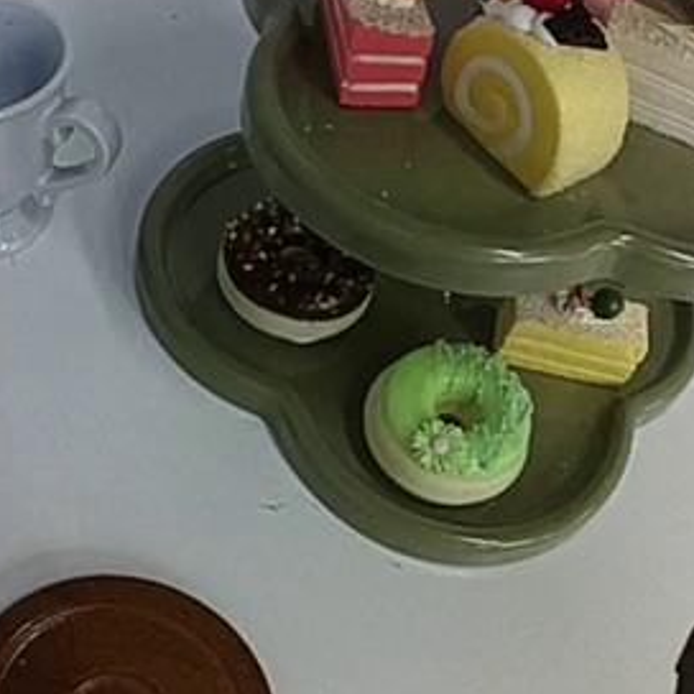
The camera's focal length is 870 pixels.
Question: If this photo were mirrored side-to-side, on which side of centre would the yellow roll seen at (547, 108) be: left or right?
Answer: Left.

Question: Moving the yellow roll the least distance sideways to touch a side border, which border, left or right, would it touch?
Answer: Right.

